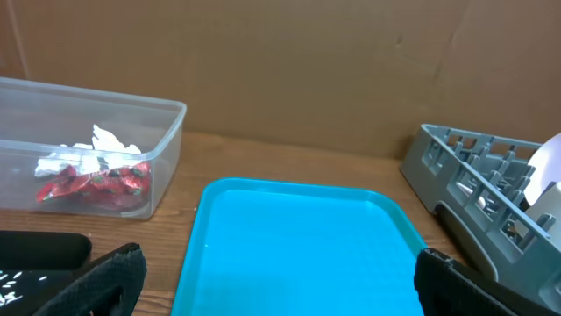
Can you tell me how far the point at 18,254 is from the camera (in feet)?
0.865

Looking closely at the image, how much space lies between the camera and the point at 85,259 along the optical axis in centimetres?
26.5

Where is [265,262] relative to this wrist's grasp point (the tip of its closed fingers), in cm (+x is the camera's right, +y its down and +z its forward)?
(-1.8, 8.5, 22.9)

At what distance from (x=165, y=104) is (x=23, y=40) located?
0.324 meters

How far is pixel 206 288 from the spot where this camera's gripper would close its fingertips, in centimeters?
22.5

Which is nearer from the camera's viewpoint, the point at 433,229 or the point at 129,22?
the point at 433,229

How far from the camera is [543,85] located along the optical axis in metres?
0.587

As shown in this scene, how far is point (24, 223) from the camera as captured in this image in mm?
319

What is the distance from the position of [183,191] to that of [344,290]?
0.842ft

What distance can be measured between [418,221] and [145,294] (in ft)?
1.292

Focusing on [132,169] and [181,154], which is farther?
[181,154]

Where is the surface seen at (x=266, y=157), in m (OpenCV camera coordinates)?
(-0.031, -0.003, 0.554)

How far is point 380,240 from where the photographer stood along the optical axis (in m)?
0.390

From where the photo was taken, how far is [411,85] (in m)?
0.573

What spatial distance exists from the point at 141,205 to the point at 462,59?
617mm

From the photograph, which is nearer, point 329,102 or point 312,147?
point 329,102

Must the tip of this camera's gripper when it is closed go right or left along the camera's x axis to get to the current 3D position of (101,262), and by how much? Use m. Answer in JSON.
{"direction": "left", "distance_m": 0.047}

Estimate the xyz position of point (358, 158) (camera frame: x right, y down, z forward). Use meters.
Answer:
(0.168, -0.001, 0.621)

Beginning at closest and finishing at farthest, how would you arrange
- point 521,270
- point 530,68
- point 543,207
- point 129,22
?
point 521,270 < point 543,207 < point 129,22 < point 530,68

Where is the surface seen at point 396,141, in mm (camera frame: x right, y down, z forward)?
(256, -38, 635)

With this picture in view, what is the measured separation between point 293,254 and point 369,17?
1.405 feet

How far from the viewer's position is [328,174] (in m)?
0.535

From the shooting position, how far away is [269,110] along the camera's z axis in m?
0.588

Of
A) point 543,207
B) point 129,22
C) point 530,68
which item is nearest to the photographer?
point 543,207

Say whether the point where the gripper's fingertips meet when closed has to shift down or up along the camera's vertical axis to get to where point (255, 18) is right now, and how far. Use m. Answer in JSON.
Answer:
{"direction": "up", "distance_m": 0.281}

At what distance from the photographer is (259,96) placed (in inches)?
22.58

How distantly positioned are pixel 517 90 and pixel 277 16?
20.50 inches
